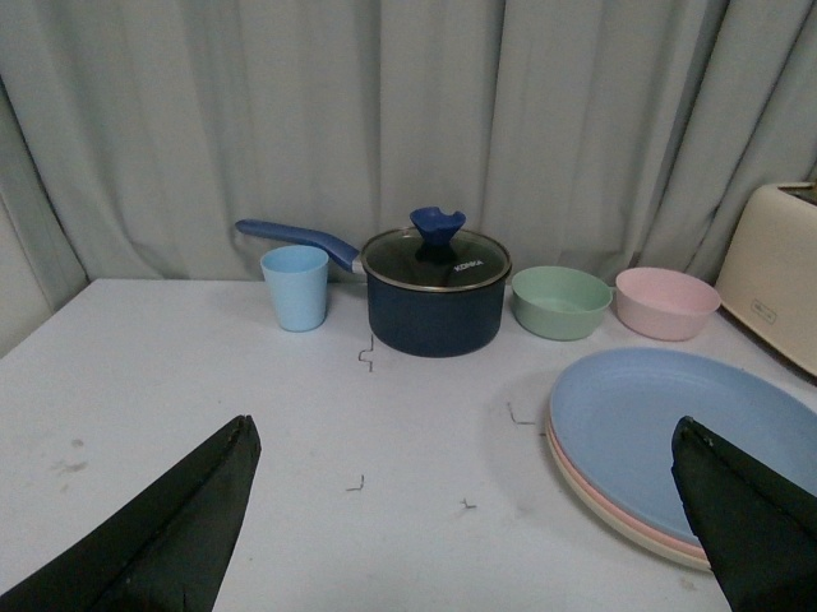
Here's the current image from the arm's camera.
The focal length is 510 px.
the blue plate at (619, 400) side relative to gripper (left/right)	right
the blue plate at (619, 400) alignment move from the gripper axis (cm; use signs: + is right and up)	[19.6, -24.9]
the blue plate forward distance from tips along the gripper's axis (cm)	30.5
